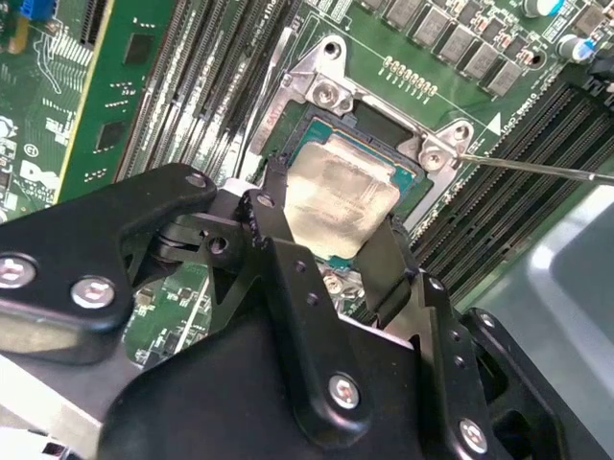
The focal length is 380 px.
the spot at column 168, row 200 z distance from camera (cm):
9.0
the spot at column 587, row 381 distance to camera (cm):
12.7
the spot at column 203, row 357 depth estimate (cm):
6.3
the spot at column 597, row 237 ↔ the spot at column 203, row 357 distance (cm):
15.8
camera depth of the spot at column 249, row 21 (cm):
12.1
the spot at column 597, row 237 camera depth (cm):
14.8
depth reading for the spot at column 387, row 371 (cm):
8.0
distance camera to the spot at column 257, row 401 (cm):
6.0
